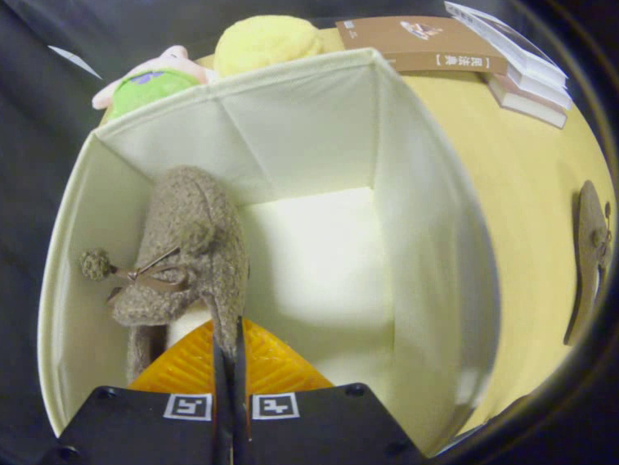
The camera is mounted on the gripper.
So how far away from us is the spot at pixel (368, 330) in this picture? The z-distance from the camera to the spot at pixel (368, 330) is 0.200 m.
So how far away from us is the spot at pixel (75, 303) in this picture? The z-distance from the camera to the spot at pixel (75, 303) is 0.106 m.
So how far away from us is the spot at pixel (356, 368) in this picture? The z-distance from the camera to the spot at pixel (356, 368) is 0.194 m.
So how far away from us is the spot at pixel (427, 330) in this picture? The z-distance from the camera to the spot at pixel (427, 330) is 0.126 m.
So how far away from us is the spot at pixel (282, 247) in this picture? The z-distance from the camera to the spot at pixel (282, 247) is 0.227 m.
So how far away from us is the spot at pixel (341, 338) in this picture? The z-distance from the camera to the spot at pixel (341, 338) is 0.203 m.
